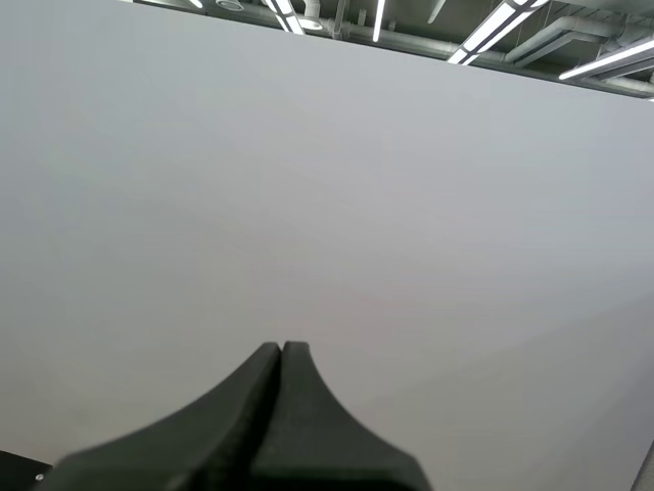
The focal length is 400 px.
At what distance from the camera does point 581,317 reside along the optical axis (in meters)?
0.486

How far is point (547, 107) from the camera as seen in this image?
44.1cm

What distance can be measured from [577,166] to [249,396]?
496 millimetres

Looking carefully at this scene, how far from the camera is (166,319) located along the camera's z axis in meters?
0.530

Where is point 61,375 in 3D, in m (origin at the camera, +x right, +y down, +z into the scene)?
(-0.387, 0.183, 0.567)

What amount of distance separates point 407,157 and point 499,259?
0.168m

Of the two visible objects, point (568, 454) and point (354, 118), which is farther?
point (568, 454)

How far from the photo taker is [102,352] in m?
0.552

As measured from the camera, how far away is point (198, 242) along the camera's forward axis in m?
0.503

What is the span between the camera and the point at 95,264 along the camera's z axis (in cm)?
52.0

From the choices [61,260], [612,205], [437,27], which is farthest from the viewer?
[437,27]

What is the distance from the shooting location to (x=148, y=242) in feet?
1.665

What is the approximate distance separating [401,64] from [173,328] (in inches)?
17.24

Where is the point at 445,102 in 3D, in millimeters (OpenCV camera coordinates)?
(131, -167, 448)

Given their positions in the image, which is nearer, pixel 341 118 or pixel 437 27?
pixel 341 118

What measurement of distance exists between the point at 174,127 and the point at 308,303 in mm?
271

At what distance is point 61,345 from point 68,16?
0.424m

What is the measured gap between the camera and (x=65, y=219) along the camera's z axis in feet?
1.668

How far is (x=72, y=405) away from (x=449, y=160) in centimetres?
62.8

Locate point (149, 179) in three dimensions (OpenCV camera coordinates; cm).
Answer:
(-22.3, -8.7, 49.0)

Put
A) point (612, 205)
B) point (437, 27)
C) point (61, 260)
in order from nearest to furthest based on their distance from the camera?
point (612, 205), point (61, 260), point (437, 27)

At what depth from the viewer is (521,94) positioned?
0.440m

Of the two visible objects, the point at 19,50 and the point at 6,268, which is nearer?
the point at 19,50
